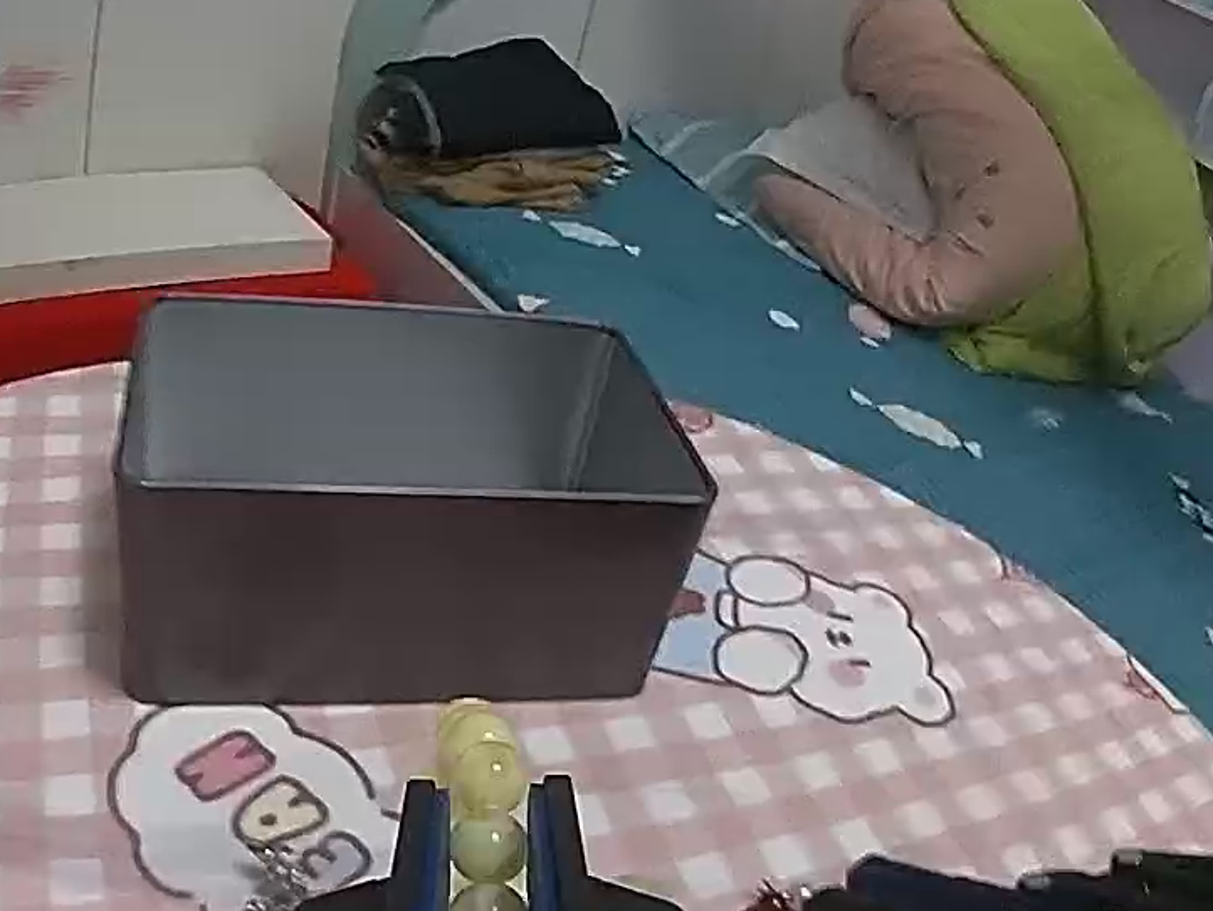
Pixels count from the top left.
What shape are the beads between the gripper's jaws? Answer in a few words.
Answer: Round, like small balls.
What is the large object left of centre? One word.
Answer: Box
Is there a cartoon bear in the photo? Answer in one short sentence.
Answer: Yes, a white cartoon bear is printed on the tablecloth.
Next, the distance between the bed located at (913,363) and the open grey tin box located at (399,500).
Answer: 1227 mm
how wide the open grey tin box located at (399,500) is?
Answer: 139 mm
